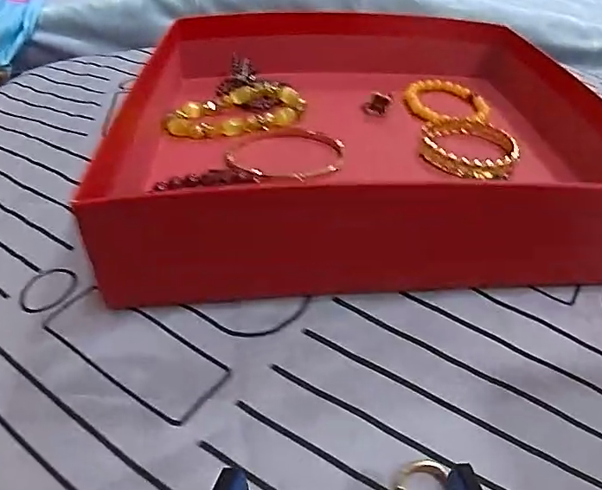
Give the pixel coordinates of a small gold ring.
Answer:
(418, 489)

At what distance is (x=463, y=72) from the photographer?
14.90 inches

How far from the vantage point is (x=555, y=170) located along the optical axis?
0.902 ft

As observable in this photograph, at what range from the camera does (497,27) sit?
35.6 centimetres

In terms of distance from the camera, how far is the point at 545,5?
551 mm

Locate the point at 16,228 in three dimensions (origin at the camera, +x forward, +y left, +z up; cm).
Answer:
(23.7, 14.1, 1.3)

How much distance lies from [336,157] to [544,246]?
12.6cm

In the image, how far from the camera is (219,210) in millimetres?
165

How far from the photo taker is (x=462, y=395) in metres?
0.162

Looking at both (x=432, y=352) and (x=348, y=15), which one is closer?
(x=432, y=352)

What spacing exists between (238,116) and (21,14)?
13.97 inches

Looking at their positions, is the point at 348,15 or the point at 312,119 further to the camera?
the point at 348,15

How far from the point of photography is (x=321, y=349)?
17.8 cm

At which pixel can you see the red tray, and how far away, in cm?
(387, 236), 17.7 cm

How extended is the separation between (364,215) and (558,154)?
0.182 metres

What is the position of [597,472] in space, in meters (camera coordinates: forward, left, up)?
(0.137, -0.093, -0.069)

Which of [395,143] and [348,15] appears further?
[348,15]

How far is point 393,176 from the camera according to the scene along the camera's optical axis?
0.866ft

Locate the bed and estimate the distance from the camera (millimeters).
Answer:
(16, 470), 139 millimeters

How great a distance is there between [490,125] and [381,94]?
70 mm
